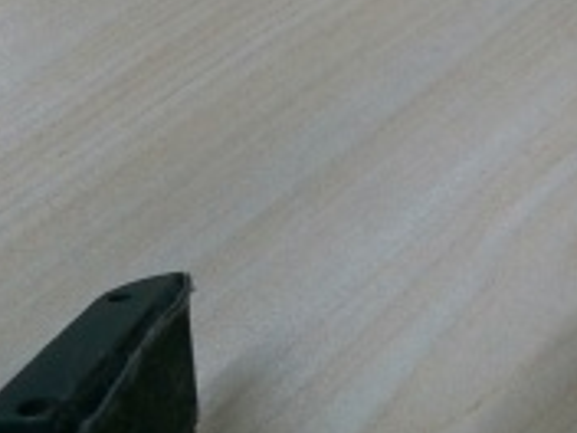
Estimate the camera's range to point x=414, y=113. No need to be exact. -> Around 0.14 m.
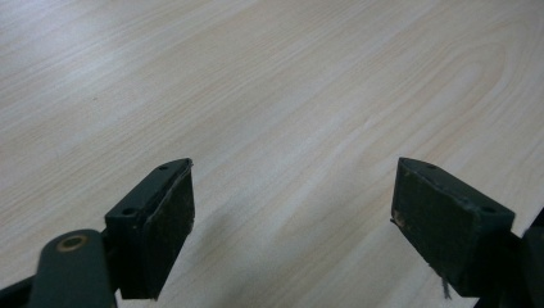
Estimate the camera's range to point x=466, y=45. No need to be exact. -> Around 0.17 m.
